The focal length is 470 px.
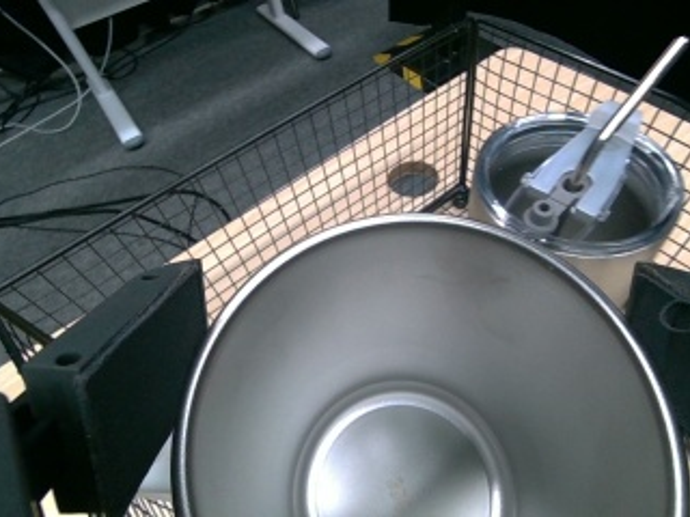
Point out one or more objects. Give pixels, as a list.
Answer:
- open steel cup [425, 367]

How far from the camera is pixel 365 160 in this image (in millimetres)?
479

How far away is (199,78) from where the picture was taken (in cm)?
178.9

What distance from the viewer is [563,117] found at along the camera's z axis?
0.217 metres

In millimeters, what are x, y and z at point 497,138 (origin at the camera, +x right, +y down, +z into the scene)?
(71, -56, 213)

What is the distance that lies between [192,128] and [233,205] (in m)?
0.494

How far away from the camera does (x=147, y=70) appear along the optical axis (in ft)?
6.159

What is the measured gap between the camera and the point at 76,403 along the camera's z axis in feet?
0.195

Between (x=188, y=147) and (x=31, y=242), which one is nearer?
(x=31, y=242)

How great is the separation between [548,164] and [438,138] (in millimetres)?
285

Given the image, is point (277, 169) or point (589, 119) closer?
point (589, 119)

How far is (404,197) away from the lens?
1.442 ft

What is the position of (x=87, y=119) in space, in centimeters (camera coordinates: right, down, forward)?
(-91.4, -49.6, 172.1)

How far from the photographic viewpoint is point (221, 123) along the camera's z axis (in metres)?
1.604

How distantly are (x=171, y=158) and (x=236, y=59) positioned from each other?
565 millimetres

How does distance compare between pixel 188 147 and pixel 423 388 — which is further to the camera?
pixel 188 147

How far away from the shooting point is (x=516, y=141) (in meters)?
0.217

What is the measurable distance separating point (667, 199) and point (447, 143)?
309 mm
